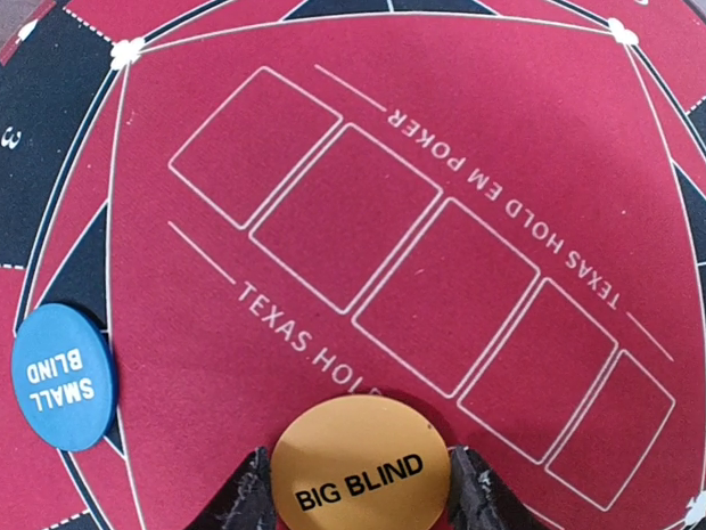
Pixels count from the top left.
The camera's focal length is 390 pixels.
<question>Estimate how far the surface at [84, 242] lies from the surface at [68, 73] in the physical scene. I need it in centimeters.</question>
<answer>7.9cm</answer>
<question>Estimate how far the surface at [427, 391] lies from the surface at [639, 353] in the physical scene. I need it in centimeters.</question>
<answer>7.3cm</answer>
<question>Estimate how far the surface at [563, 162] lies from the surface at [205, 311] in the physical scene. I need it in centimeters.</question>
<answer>11.9cm</answer>
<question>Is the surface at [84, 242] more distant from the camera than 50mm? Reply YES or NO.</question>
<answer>YES</answer>
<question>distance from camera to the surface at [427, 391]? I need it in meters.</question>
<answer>0.099m</answer>
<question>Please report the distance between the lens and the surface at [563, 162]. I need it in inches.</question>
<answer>4.3in</answer>
